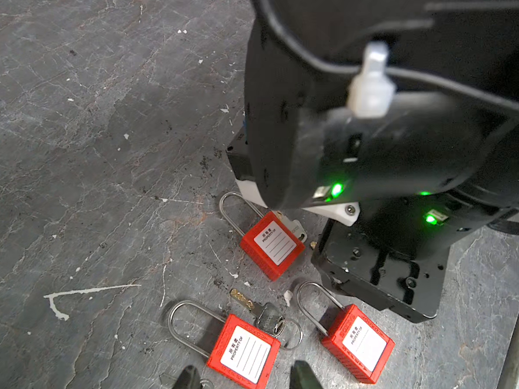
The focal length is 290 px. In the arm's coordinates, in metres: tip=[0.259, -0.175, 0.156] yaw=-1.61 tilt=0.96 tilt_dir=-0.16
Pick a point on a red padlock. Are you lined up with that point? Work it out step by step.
Red padlock: pixel (245, 354)
Spot straight below the gripper: (211, 386)
Offset right in the image ≈ 0.023 m
Offset up in the image ≈ 0.019 m
Image right, in the arm's axes = (cos(yaw), sin(yaw)) = (cos(-1.61), sin(-1.61)) = (-0.039, -0.999)
Image up, in the arm's axes = (-sin(yaw), cos(yaw)) = (0.999, -0.039)
Move = offset right × image right + offset up × image up = 0.023 × (-0.039, -0.999) + 0.019 × (0.999, -0.039) = (0.018, -0.024) m
New position = tip + move = (0.259, -0.175) + (0.018, -0.024) = (0.277, -0.199) m
Length of the move = √(0.018² + (-0.024)²) = 0.030 m
Lined up (within 0.02 m)? 0.030 ≥ 0.02, so no
